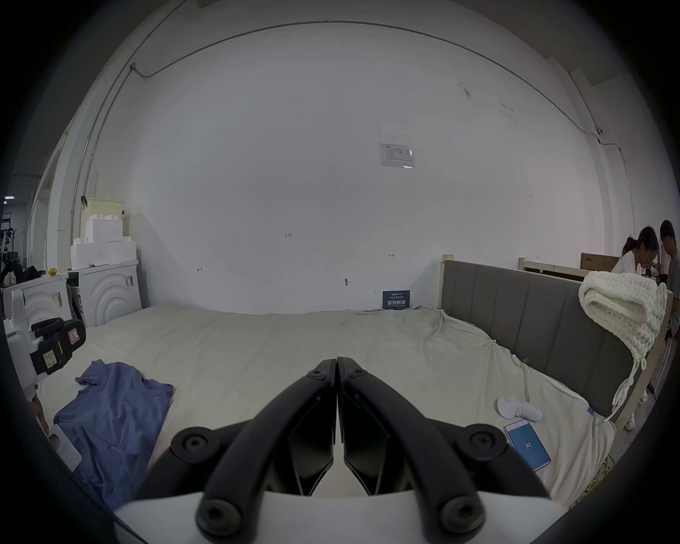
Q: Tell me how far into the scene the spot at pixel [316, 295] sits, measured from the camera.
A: 120 centimeters
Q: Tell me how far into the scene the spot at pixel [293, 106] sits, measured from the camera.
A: 103 centimeters
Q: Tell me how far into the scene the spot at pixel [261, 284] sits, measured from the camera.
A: 118 centimeters
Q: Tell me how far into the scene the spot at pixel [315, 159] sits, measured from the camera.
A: 110 centimeters
